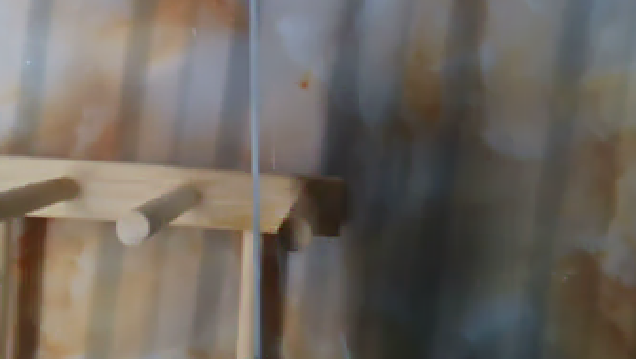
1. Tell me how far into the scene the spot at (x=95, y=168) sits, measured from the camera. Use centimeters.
28.2
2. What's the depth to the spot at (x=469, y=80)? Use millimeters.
318
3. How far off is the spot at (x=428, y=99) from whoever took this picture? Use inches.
12.6
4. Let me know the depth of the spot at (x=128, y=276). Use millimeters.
328
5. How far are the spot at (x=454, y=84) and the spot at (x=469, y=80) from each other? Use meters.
0.006
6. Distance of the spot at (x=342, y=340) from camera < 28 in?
yes
